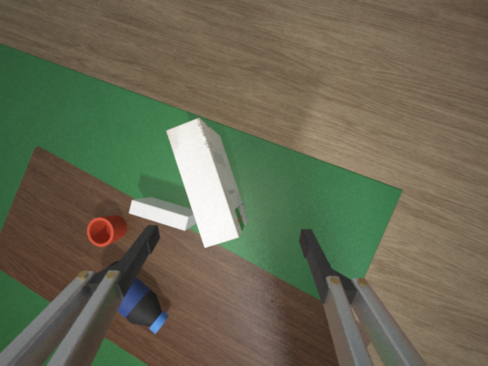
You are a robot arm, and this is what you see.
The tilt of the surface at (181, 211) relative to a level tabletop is 89°.
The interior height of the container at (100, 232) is 3.3 centimeters.
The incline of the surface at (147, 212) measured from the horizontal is 0°.
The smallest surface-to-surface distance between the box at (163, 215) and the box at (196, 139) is 3.2 centimeters.
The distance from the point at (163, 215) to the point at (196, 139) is 13.6 centimeters.
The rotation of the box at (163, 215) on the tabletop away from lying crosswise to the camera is 15°.
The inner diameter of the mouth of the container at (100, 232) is 4.0 centimeters.
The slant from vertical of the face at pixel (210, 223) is 90°.
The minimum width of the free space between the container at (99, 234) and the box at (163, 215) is 4.9 centimeters.
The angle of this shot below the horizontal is 83°.
